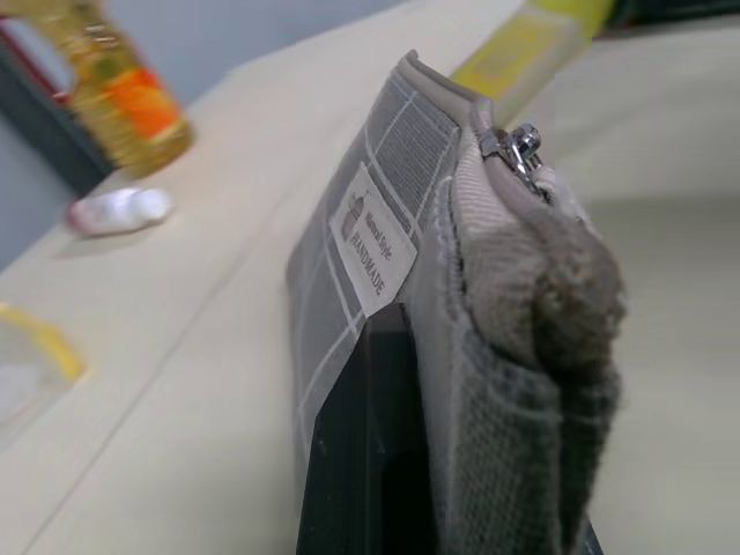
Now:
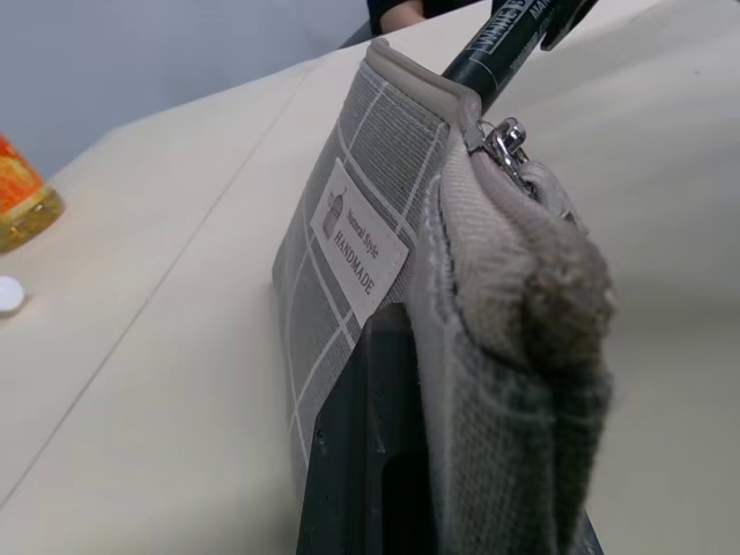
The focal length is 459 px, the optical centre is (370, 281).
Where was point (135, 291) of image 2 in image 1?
[263, 209]
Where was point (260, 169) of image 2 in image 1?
hidden
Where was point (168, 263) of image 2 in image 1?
[291, 185]
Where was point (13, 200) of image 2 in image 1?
[156, 128]
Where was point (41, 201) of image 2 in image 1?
[176, 131]
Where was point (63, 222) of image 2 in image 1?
[197, 150]
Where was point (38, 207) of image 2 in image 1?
[174, 136]
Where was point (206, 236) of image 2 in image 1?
[325, 162]
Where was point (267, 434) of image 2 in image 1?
hidden
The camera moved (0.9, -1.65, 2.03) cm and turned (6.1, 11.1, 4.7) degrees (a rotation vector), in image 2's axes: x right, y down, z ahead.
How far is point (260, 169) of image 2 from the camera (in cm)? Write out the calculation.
In image 1: hidden, so can't triangulate
Estimated depth ≈ 38.3 cm
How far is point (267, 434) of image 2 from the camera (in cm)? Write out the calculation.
In image 1: hidden, so can't triangulate
Estimated depth ≈ 16.7 cm
